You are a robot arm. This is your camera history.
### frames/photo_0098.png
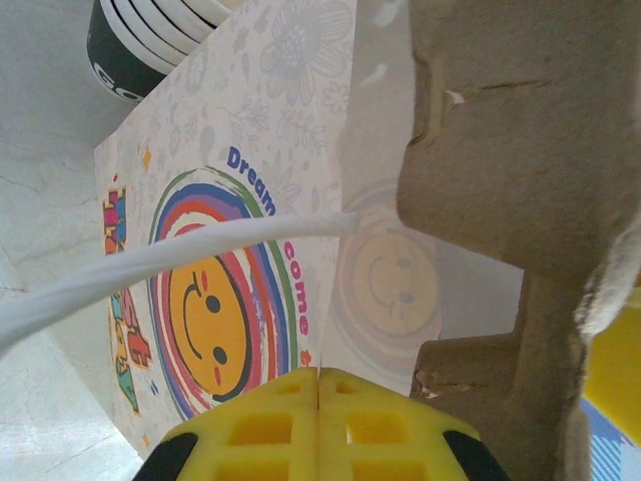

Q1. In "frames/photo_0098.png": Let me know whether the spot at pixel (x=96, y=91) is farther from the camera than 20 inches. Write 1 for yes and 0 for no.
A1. 0

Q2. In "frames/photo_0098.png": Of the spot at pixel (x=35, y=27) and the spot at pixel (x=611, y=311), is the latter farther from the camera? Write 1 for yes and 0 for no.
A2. 0

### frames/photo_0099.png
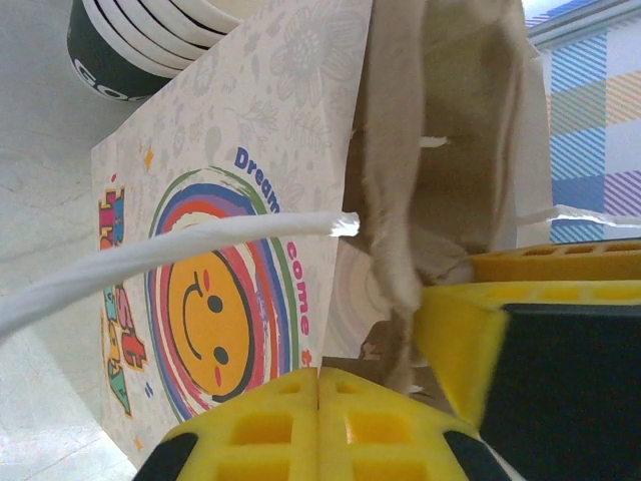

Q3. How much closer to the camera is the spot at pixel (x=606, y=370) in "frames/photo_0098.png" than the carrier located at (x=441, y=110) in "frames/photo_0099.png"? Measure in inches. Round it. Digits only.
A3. 3

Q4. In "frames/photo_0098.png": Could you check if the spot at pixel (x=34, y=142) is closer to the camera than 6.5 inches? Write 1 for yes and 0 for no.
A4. 0

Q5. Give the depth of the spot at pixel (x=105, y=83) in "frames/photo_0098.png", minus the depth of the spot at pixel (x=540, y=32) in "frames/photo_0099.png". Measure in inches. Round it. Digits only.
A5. -19

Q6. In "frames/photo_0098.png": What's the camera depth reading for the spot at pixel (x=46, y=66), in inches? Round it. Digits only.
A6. 11

